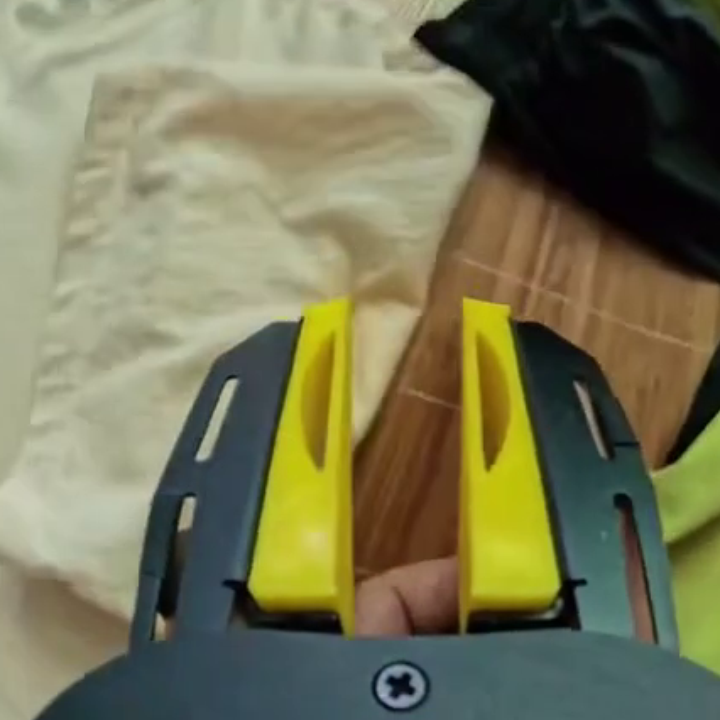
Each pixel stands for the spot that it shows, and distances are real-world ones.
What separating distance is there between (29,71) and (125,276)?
0.17m

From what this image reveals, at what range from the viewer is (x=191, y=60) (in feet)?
0.69

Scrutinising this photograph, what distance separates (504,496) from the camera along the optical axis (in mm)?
71

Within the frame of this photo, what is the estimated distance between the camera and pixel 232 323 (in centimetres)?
17.2

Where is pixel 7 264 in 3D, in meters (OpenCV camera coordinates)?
(-0.163, -0.040, 0.183)

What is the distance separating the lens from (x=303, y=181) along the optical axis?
0.18 m

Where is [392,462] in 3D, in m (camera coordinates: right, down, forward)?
(0.012, 0.037, 0.171)

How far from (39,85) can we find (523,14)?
27.1cm

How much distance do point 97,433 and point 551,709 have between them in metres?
0.17

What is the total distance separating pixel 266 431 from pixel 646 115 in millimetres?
211

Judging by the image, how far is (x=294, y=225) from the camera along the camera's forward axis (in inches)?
7.08

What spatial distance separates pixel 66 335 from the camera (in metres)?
0.17

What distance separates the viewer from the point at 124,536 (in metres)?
0.15

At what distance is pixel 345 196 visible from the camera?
7.14 inches

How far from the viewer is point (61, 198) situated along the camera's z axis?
19.1cm

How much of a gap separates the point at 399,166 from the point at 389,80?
49mm

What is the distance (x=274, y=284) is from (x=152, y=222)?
6.3cm

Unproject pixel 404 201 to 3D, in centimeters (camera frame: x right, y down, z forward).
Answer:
(1.7, -6.2, 18.0)
